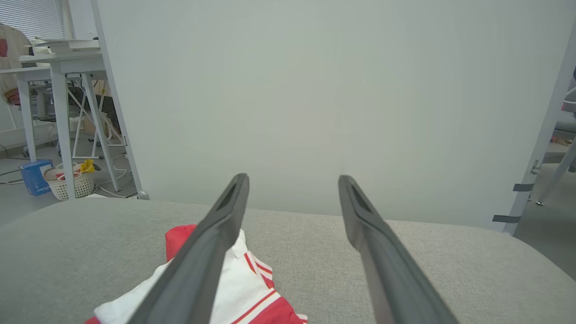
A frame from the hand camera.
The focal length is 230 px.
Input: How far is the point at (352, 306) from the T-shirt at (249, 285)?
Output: Roughly 12.5 cm in a straight line.
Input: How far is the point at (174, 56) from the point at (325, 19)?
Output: Roughly 42.3 cm in a straight line.
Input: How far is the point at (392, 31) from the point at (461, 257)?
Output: Roughly 46.4 cm in a straight line.
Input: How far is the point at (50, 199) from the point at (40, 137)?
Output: Roughly 153.9 cm in a straight line.
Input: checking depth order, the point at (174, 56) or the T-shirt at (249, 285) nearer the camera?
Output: I'd say the T-shirt at (249, 285).
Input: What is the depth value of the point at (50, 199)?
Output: Its depth is about 129.1 cm.
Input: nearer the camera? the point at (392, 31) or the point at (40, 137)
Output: The point at (392, 31), by the look of it.
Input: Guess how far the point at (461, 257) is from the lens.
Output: Somewhere near 34.8 cm.
